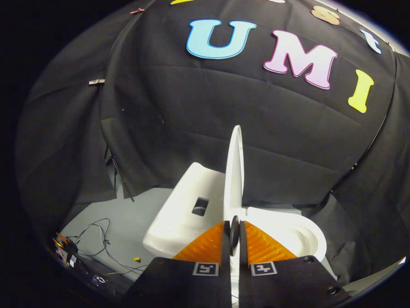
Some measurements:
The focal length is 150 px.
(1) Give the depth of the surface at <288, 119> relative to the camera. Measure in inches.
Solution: ~26.7 in
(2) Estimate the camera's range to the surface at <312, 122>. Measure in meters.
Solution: ~0.634 m
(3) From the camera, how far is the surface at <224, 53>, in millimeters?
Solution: ~582 mm
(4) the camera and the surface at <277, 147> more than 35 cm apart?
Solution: yes
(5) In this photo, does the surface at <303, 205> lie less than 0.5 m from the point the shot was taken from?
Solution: no
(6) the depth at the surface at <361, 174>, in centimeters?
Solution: ~58.1 cm
